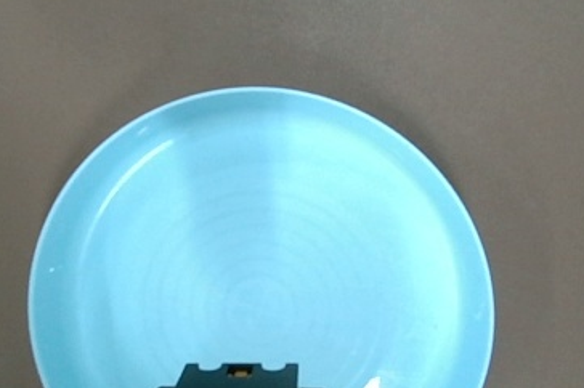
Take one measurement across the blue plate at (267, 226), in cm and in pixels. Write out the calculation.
Real span ~ 18.2 cm
Edges: (37, 249), (491, 305)
Span in the image = sqrt((491 - 37)**2 + (305 - 249)**2) = 457 px
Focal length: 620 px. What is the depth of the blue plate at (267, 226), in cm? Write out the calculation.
Depth = focal length * real span / span in the image = 620 * 18.2 / 457 = 24.7 cm
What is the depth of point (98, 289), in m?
0.265
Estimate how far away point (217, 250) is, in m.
0.261
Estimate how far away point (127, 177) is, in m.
0.255
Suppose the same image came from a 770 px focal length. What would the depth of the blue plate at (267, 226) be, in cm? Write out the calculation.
Depth = focal length * real span / span in the image = 770 * 18.2 / 457 = 30.7 cm
